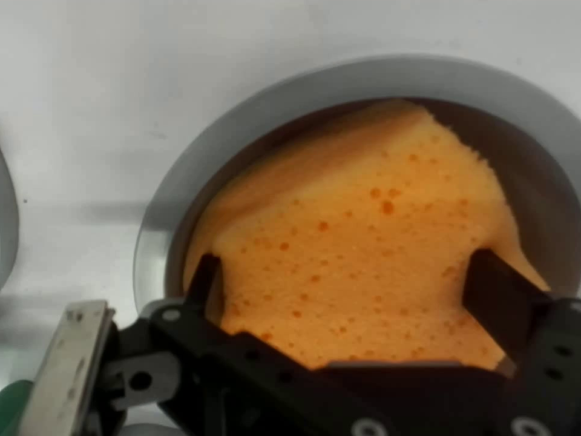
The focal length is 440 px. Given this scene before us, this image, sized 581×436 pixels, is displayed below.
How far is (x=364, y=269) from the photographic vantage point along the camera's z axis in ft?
0.48

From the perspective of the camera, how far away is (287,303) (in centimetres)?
15.0

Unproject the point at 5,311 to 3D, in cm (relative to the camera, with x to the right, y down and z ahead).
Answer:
(-10.5, 3.4, 15.7)

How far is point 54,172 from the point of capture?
0.13 m

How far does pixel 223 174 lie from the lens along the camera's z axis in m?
0.14

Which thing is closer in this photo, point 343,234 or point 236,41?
point 236,41

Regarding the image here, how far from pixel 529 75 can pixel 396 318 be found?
0.09 meters

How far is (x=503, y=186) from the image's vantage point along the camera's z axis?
0.15 meters

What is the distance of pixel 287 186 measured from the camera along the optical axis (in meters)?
0.14

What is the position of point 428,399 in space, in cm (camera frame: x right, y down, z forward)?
(2.6, 3.5, 8.7)

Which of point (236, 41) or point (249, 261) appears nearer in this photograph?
point (236, 41)

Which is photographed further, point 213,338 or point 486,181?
point 486,181

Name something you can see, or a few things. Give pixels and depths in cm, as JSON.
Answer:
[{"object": "basin", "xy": [398, 78], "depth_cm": 12.5}]

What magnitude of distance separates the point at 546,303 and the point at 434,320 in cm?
3.9

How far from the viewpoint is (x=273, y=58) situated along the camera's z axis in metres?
0.12

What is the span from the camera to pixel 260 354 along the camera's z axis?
8.9 cm

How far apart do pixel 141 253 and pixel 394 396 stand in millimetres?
96

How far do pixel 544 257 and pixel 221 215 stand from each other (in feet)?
0.36
